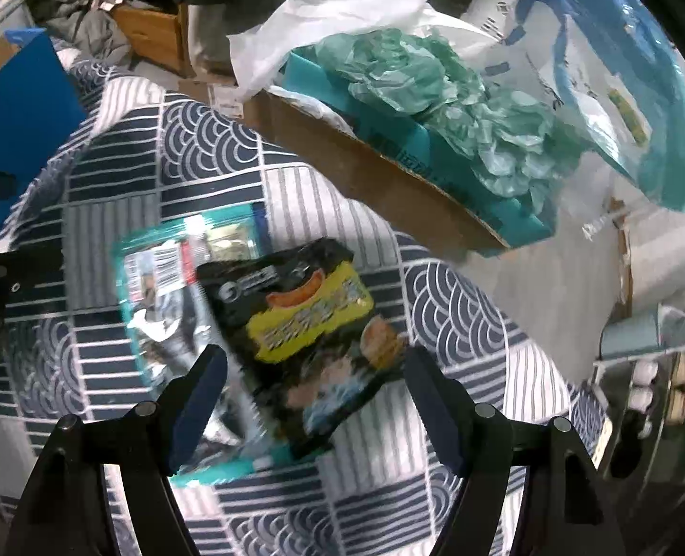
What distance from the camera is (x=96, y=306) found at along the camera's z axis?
0.435 ft

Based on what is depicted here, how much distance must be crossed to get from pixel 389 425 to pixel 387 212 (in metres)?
0.27

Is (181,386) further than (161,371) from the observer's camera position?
No

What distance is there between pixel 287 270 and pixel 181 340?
6.7cm

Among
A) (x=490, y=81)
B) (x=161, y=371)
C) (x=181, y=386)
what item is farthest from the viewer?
(x=490, y=81)

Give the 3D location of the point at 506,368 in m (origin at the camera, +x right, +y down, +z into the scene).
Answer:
(0.120, 0.065, 0.183)

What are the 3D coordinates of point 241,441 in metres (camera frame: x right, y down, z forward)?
(-0.050, 0.084, 0.127)

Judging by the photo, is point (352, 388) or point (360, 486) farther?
point (360, 486)

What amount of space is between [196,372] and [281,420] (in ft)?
0.20

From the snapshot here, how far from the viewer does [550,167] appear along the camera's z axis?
0.20 m

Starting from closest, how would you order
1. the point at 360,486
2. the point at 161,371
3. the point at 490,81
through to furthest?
the point at 161,371 < the point at 360,486 < the point at 490,81

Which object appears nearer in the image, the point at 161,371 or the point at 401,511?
the point at 161,371

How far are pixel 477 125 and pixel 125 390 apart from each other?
0.32 meters

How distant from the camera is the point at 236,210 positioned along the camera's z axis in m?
0.16

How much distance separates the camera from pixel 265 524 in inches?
5.39

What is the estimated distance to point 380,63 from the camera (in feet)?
0.54

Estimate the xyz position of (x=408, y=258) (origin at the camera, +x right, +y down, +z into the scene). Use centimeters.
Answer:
(4.0, -1.2, 17.6)

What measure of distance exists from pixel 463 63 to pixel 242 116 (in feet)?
1.37

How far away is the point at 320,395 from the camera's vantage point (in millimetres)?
133

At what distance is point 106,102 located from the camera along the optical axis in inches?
6.23

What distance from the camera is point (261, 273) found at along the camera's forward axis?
14.7 cm

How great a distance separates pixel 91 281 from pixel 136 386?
0.237ft

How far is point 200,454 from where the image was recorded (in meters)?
0.12
